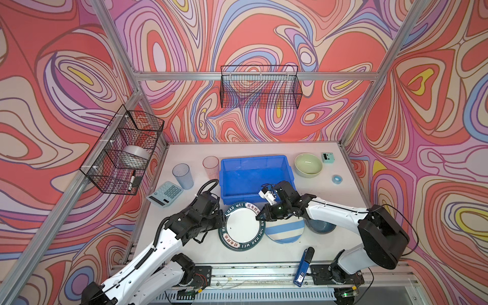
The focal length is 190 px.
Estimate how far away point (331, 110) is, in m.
1.122
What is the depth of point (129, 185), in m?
0.723
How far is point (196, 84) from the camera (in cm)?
98.2
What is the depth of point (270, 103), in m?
1.083
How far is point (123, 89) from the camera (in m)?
0.866
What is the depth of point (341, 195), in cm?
100.5
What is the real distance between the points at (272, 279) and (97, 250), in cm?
67.0
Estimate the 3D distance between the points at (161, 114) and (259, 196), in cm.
76.4
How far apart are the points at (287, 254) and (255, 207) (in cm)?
24.4
